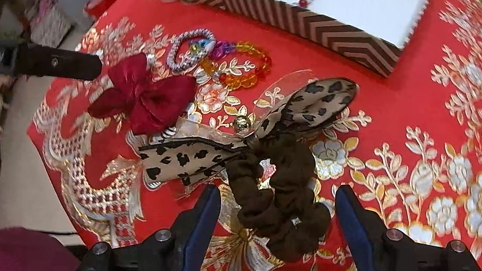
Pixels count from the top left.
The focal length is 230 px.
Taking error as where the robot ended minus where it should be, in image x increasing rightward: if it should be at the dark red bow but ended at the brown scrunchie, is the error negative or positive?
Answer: Positive
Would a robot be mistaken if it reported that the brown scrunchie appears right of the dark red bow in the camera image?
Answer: No
